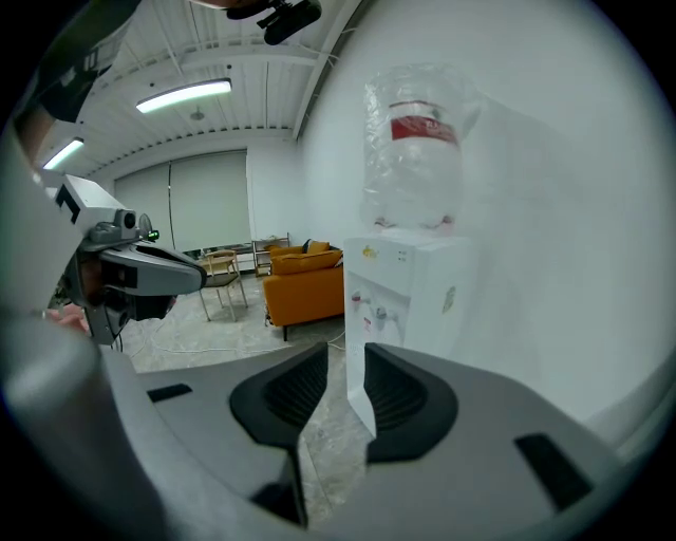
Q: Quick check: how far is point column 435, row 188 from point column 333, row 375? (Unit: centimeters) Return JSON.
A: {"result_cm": 105.5}
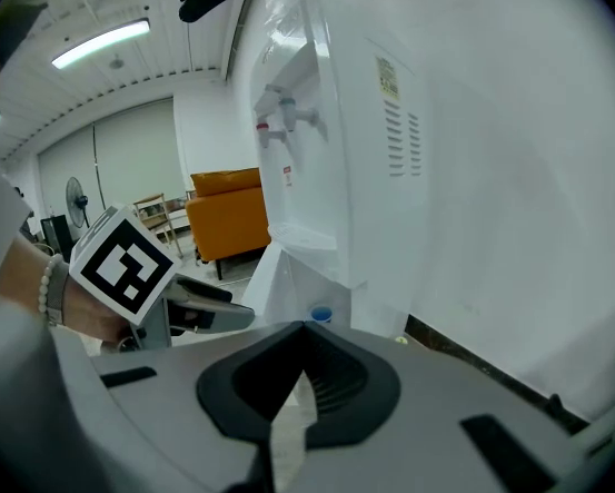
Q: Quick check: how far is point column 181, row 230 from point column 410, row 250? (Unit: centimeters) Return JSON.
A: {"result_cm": 346.7}
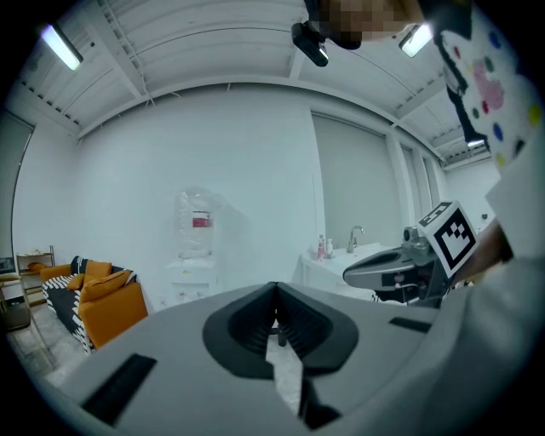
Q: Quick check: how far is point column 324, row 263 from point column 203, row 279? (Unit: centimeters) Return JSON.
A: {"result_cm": 79.8}
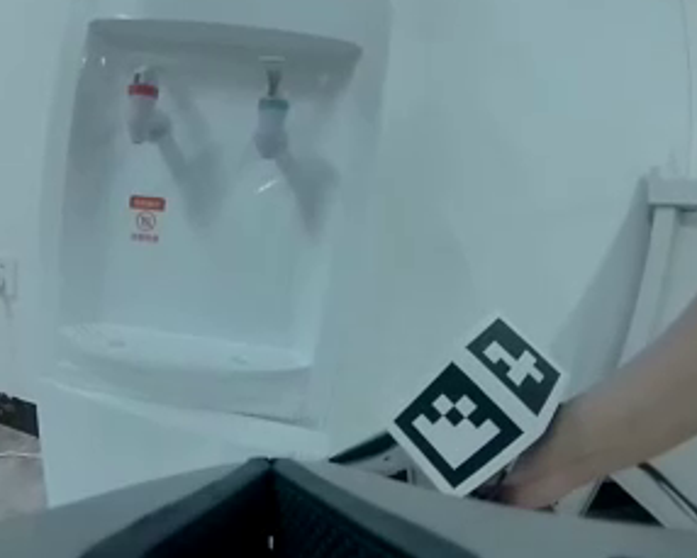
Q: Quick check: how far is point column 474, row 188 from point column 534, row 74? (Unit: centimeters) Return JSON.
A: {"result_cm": 26.0}
